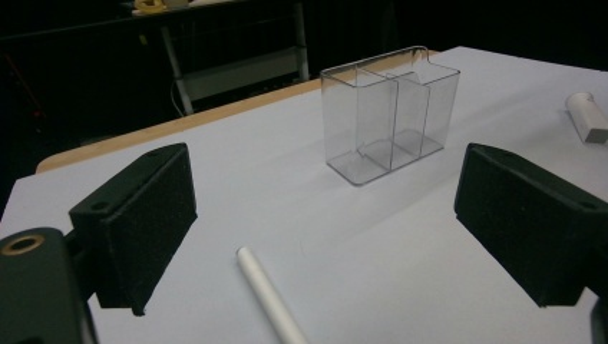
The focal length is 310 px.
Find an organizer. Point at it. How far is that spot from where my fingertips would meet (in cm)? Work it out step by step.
Where the fingertips would meet: at (331, 177), depth ≈ 11.2 cm
Organizer: at (389, 92), depth ≈ 26.8 cm
Ahead = object depth − fingertip depth = 26.8 − 11.2 = 15.6 cm
Right of the fingertips ≈ 6.4 cm
Down from the fingertips ≈ -7.1 cm
Distance = √(ahead² + right² + down²) = √(15.6² + 6.4² + (-7.1)²) = 18.3 cm
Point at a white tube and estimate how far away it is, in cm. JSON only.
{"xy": [286, 326], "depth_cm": 19.0}
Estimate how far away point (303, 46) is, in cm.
193.4
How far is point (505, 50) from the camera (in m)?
1.00
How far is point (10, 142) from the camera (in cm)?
119.2
